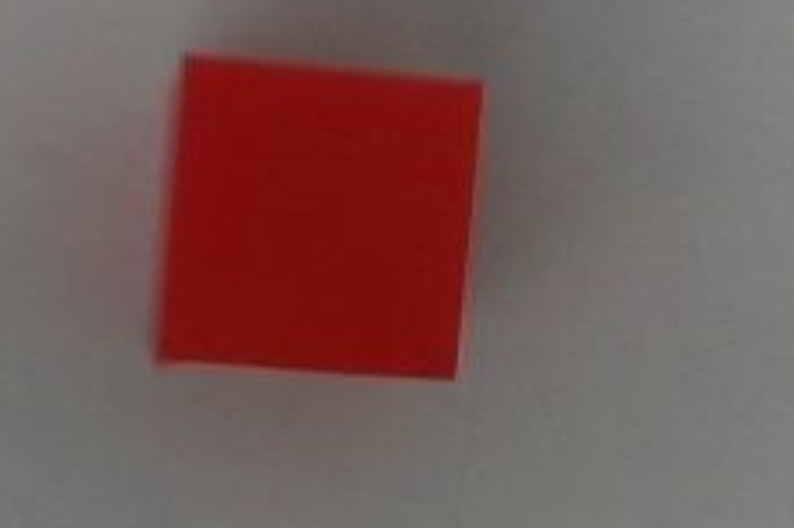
The red cube — how wide is it in reality? Roughly is fine. 5 centimeters
